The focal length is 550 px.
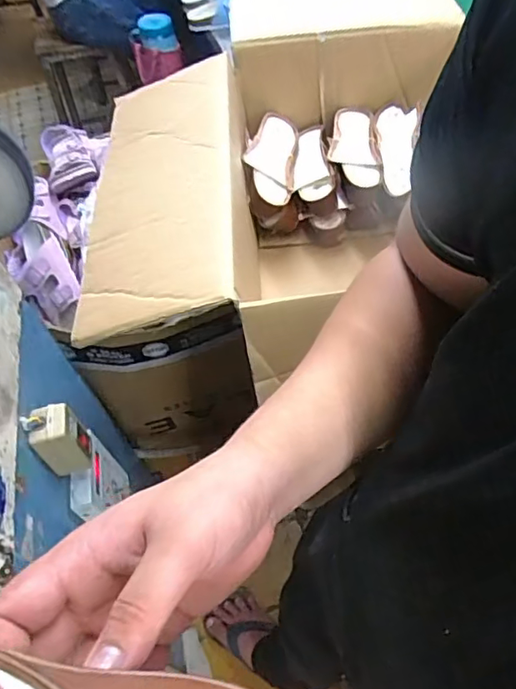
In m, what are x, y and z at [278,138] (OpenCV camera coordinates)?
(0.039, -0.334, 0.929)

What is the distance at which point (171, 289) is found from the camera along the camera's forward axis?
23.71 inches

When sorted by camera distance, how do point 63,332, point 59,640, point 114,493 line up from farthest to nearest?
point 63,332 > point 114,493 > point 59,640

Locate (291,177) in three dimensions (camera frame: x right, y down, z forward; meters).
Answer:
(0.057, -0.261, 0.891)

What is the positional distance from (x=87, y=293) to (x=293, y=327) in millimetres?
250

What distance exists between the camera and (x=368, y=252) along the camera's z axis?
0.951m

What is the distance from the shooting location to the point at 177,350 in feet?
4.125

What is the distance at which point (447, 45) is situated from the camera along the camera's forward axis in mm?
849

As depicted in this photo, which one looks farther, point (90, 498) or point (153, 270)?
point (90, 498)

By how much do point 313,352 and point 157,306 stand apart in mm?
246

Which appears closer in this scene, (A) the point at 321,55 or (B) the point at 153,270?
(B) the point at 153,270

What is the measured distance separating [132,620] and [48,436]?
0.587m

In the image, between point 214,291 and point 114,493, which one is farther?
point 114,493

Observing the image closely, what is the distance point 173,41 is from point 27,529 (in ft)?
5.188

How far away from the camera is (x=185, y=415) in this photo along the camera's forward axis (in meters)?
1.529

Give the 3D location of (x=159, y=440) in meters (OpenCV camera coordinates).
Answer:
(-0.262, 0.266, 1.544)

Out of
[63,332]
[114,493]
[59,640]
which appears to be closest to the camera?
[59,640]

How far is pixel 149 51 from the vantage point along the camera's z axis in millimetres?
1775

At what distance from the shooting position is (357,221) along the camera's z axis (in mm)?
921

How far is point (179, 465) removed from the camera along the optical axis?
1.512 metres

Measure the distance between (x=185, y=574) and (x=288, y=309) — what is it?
1.098 feet

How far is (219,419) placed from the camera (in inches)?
62.83

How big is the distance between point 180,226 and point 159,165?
13.0 centimetres
